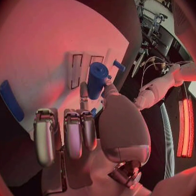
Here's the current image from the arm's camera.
Question: Find the depth of the surface at (x=75, y=103). (in cm)
Answer: 17.4 centimetres.

Question: Find the depth of the surface at (x=85, y=36). (in cm)
Answer: 9.1 centimetres.

Question: Find the depth of the surface at (x=125, y=55). (in cm)
Answer: 28.9 centimetres.

Question: Find the depth of the surface at (x=104, y=41). (in cm)
Answer: 13.1 centimetres.

Question: Find the depth of the surface at (x=122, y=57). (in cm)
Answer: 26.8 centimetres.

Question: Find the depth of the surface at (x=86, y=78). (in cm)
Answer: 13.5 centimetres.

Question: What's the distance to the surface at (x=140, y=40) from the camera position, in cm?
Answer: 38.3 centimetres.

Question: Let me check the distance from the surface at (x=86, y=78) to the surface at (x=125, y=55). (in cm)
Answer: 26.8 centimetres.

